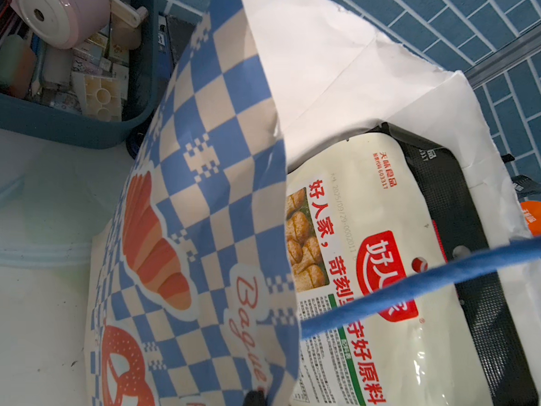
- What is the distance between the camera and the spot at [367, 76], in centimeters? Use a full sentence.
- In this image, the depth of the spot at [367, 76] is roughly 16.9 centimeters.
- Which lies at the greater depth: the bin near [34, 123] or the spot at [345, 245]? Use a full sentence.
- Comparing the bin near [34, 123] with the spot at [345, 245], the object at greater depth is the bin near [34, 123].
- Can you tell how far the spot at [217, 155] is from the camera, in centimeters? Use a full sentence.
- Seen from the camera, the spot at [217, 155] lies at a depth of 9.3 centimeters.
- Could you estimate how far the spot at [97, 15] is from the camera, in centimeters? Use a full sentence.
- Along the camera's viewing axis, the spot at [97, 15] is 29.6 centimeters out.
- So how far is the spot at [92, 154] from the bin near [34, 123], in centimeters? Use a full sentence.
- The Euclidean distance from the spot at [92, 154] to the bin near [34, 123] measures 6.0 centimeters.
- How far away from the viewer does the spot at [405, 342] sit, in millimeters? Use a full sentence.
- Along the camera's viewing axis, the spot at [405, 342] is 176 millimeters out.
